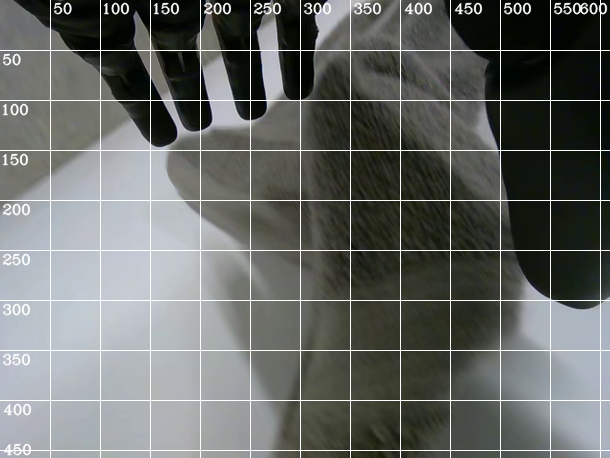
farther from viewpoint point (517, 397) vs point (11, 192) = point (11, 192)
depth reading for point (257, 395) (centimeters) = 21.3
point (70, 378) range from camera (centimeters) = 25.6
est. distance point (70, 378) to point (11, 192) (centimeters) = 51.7
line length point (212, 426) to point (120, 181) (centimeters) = 34.1
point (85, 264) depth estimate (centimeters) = 34.0
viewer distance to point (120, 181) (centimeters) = 44.8
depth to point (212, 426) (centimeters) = 20.8
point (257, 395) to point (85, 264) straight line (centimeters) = 22.3
